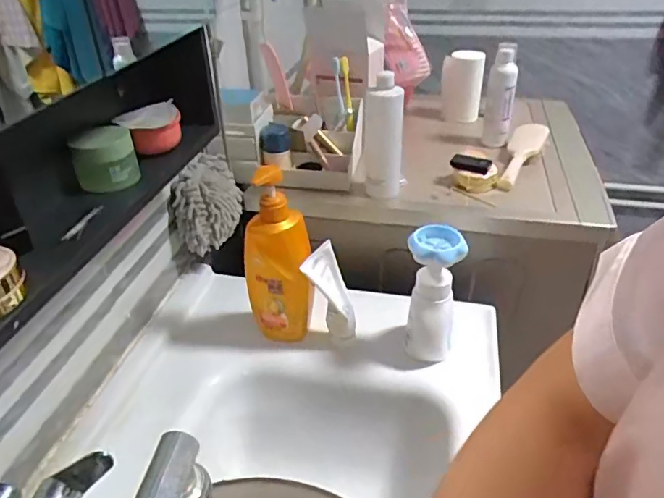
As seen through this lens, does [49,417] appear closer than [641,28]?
Yes

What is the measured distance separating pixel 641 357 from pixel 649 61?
6.806 feet

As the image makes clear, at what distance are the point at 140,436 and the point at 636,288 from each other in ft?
1.949

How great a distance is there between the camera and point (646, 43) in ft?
6.175

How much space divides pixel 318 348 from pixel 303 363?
3.7 cm

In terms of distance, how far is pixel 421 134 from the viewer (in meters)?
1.092

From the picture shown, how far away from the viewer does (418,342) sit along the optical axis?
726 mm

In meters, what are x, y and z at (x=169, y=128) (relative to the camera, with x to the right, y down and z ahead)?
(-0.192, -0.142, 0.617)

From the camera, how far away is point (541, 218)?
2.764 ft

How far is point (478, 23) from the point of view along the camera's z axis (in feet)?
5.828

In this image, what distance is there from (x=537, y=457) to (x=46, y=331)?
51.4 centimetres

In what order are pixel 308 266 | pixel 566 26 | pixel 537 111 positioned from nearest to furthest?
1. pixel 308 266
2. pixel 537 111
3. pixel 566 26

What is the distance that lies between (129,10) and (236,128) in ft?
4.290

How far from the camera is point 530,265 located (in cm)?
84.2

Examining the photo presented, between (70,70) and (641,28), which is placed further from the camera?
(70,70)

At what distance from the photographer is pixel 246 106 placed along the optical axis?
86.1 centimetres

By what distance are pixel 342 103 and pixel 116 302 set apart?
1.772 feet

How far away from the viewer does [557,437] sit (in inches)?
13.43

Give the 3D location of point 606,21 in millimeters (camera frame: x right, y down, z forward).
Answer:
(949, -788, 1815)

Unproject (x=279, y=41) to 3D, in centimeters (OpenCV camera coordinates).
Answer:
(-12.5, -49.8, 125.9)

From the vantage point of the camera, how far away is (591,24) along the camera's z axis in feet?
5.940

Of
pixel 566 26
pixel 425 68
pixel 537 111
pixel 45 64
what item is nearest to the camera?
pixel 425 68

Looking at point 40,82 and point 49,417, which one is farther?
point 40,82
